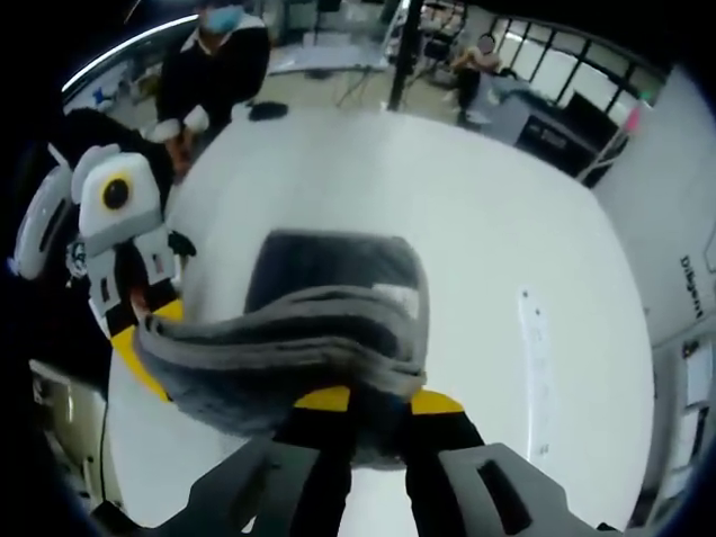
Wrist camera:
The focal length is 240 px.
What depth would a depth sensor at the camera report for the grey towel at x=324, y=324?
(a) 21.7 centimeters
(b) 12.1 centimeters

(b) 12.1 centimeters

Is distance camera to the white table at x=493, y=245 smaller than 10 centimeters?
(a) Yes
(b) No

(b) No

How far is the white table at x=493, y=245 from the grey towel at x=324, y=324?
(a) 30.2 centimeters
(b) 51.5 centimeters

(a) 30.2 centimeters

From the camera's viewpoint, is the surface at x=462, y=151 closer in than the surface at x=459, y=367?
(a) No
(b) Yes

(a) No

